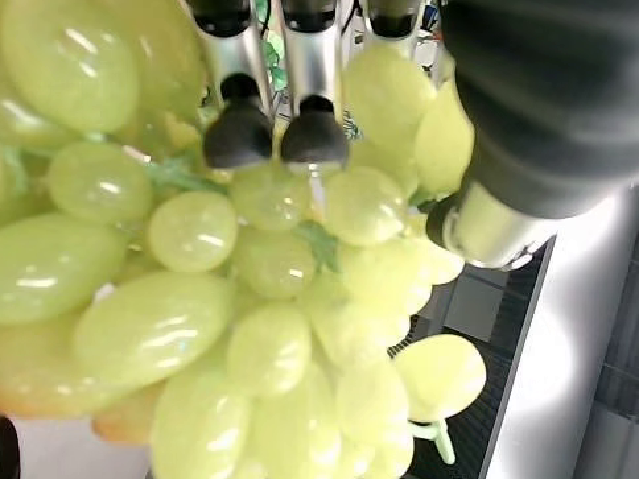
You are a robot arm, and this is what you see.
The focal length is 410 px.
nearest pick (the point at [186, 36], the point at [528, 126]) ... The point at [528, 126]
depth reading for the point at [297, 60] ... 113 mm
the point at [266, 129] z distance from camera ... 106 mm
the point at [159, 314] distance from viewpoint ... 100 mm
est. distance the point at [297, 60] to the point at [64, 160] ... 61 mm
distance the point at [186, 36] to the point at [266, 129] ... 29 mm
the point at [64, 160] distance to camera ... 102 mm
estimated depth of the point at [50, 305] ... 105 mm
